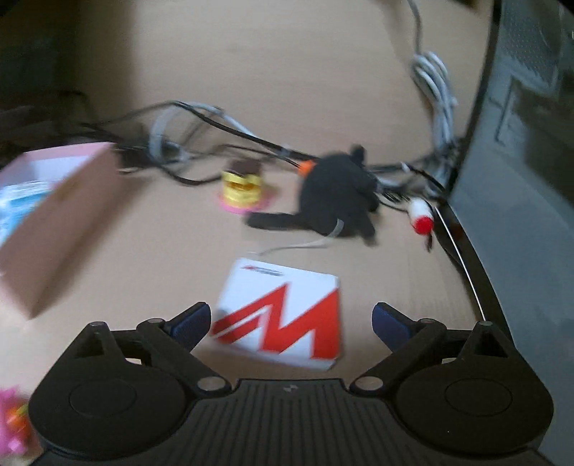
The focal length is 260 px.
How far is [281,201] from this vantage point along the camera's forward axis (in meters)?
0.29

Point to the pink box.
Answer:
(54, 222)

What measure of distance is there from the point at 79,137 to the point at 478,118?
1.901 ft

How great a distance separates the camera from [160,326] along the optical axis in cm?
8.5

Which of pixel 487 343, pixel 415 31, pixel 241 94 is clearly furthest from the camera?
pixel 241 94

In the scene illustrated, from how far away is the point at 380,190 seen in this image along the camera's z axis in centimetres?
32.7

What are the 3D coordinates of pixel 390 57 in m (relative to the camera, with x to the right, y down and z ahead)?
(0.121, -0.219, 0.253)

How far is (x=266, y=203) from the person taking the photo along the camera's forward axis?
28.5 centimetres

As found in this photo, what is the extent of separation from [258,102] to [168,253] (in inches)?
8.87

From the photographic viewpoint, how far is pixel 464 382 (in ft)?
0.16

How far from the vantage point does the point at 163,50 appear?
27.5 centimetres

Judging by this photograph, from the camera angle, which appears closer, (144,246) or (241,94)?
(144,246)

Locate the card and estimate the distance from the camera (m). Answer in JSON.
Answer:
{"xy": [283, 319], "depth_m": 0.168}

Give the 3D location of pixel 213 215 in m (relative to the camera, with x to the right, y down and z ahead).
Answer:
(-0.077, -0.023, 0.260)

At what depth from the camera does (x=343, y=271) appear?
0.22 meters

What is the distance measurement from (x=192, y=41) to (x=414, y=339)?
1.287 feet

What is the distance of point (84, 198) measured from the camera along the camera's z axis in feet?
0.67

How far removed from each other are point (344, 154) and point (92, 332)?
242 mm

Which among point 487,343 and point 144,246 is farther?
point 144,246
